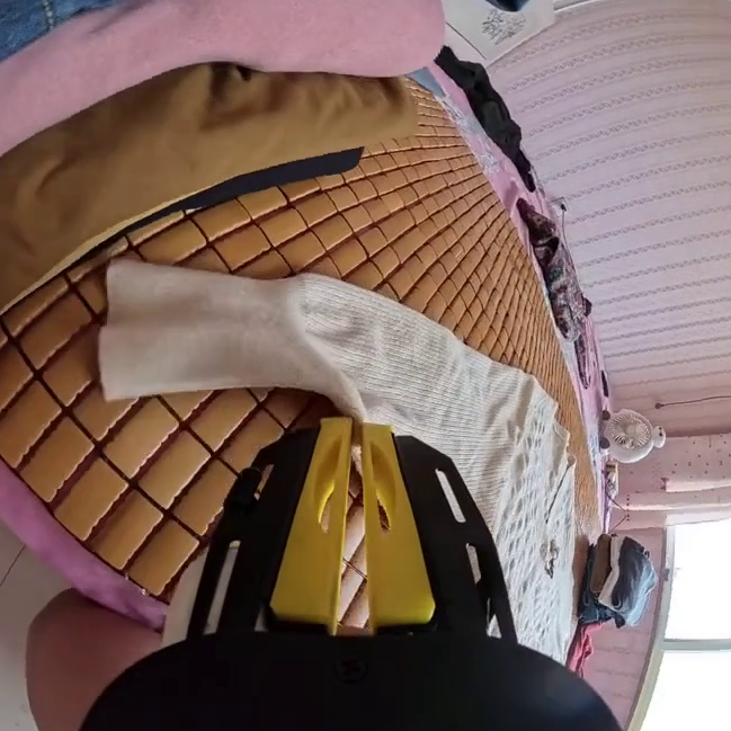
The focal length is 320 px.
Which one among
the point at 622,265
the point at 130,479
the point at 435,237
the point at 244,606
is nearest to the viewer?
the point at 244,606

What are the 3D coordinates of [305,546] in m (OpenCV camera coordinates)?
(-0.014, 0.043, 0.067)

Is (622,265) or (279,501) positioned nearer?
(279,501)

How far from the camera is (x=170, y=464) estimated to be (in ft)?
0.423

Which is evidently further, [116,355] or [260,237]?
[260,237]

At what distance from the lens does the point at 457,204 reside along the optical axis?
1.360 feet

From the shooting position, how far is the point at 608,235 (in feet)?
3.949

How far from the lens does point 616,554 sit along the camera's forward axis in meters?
0.621

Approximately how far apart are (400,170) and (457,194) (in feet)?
0.465

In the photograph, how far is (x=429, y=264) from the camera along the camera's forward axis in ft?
1.035

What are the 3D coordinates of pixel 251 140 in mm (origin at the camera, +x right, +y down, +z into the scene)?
(-44, -91, 106)

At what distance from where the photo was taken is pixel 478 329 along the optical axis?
14.20 inches

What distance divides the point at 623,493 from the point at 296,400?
211.2cm

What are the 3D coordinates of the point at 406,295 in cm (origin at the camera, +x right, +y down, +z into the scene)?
(3.5, -6.1, 27.5)

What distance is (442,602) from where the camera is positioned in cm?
5.4

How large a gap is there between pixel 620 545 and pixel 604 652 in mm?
982

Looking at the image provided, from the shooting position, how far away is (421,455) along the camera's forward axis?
100 millimetres

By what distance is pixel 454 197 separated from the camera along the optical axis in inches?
16.18

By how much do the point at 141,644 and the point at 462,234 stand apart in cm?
49.8

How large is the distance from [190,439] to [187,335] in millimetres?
51

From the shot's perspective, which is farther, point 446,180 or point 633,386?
point 633,386

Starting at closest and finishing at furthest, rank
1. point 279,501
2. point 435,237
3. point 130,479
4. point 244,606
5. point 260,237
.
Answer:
point 244,606
point 279,501
point 130,479
point 260,237
point 435,237

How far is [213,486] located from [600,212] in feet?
5.717
